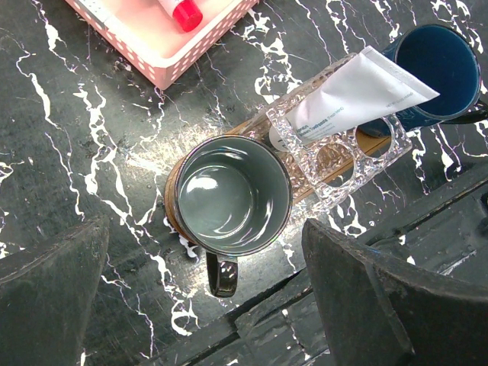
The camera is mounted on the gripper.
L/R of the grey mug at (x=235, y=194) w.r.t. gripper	right
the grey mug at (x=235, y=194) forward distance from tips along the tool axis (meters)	0.119
